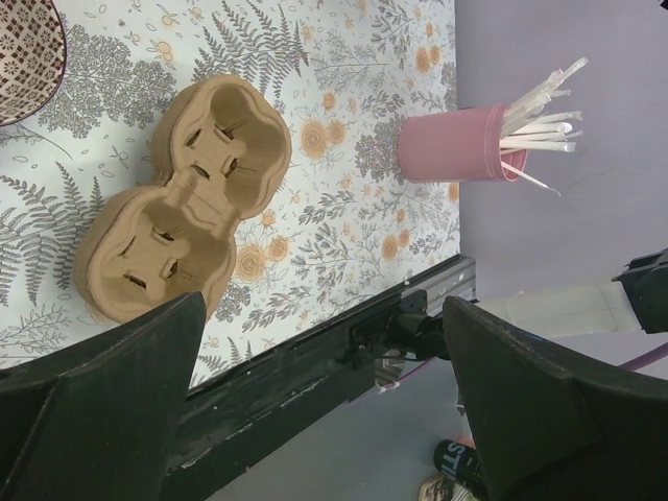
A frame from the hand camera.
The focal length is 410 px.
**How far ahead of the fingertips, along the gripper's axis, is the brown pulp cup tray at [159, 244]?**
14 centimeters

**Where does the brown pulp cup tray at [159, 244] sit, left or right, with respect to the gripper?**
left

